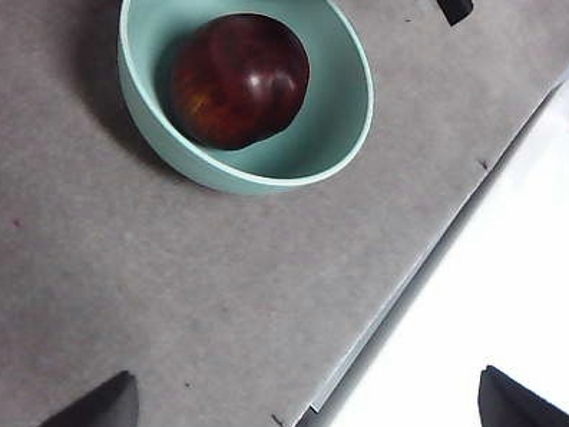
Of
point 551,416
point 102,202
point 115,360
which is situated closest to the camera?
point 551,416

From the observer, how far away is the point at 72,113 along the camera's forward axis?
0.300 metres

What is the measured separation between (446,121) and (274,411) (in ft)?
0.723

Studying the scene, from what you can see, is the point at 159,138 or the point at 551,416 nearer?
the point at 551,416

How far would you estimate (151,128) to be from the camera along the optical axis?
273 mm

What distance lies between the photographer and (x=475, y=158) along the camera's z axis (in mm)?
415

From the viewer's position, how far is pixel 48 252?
0.897 feet

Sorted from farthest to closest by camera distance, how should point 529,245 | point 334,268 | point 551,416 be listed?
point 529,245 → point 334,268 → point 551,416

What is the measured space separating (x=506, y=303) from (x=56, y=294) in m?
0.253

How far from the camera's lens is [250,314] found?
0.305m

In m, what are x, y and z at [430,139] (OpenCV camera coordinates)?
(0.091, -0.046, 0.402)

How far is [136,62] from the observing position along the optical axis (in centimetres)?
30.4

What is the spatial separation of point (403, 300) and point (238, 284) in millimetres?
100

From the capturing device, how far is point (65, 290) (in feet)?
0.890

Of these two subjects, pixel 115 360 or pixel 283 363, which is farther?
pixel 283 363

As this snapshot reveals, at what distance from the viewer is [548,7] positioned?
0.514 m

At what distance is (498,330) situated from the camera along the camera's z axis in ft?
1.223

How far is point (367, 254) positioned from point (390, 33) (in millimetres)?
155

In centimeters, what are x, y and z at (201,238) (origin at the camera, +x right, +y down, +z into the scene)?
(-3.9, 1.2, 30.8)

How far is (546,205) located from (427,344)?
0.150 metres

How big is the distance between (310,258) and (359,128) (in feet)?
0.236

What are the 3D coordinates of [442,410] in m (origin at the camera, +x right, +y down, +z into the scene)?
(0.082, 0.103, 0.335)

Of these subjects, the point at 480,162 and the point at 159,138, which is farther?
the point at 480,162
